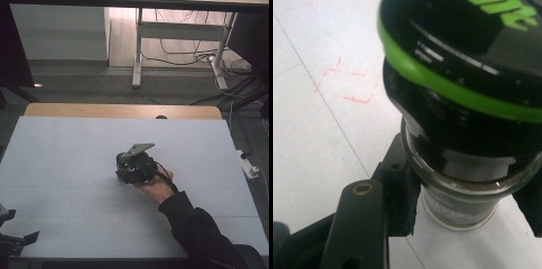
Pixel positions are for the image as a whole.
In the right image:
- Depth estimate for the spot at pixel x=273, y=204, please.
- 5.8 in
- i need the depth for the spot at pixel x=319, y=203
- 5.7 in
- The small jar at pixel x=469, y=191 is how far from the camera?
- 2.5 in
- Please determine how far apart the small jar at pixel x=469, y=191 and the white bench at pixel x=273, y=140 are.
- 5.8 in
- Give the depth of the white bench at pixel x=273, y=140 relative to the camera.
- 6.7 in
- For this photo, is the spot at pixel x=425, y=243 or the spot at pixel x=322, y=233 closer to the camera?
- the spot at pixel x=322, y=233
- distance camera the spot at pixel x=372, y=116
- 6.7 in
